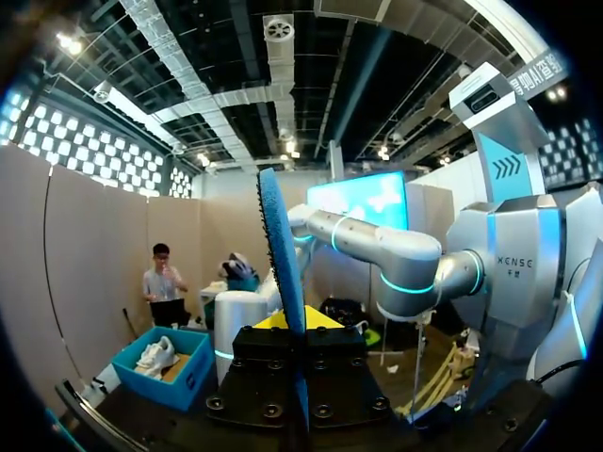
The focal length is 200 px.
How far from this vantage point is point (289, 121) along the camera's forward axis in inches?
189.83

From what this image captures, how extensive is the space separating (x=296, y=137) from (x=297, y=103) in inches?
58.77

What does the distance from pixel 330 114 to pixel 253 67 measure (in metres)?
2.62

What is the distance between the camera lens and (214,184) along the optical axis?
7037mm

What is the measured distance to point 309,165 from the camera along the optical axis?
6.93 metres

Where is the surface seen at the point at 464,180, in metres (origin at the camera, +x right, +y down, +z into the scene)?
(2.474, -0.756, 2.156)

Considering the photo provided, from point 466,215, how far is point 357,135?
622.6 centimetres

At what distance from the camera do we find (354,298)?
2179mm

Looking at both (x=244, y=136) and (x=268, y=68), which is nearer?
(x=268, y=68)

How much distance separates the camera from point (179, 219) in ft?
7.88

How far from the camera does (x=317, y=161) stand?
22.779 feet

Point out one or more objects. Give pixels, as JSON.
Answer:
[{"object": "insole", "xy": [281, 255]}]

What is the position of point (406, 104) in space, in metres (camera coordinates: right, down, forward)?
(2.852, -3.365, 3.987)

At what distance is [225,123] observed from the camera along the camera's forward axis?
455.9 cm

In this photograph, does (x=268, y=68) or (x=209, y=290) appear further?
(x=268, y=68)

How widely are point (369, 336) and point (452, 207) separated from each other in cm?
222.5

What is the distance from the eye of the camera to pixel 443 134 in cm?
430.3

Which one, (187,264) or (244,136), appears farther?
(244,136)
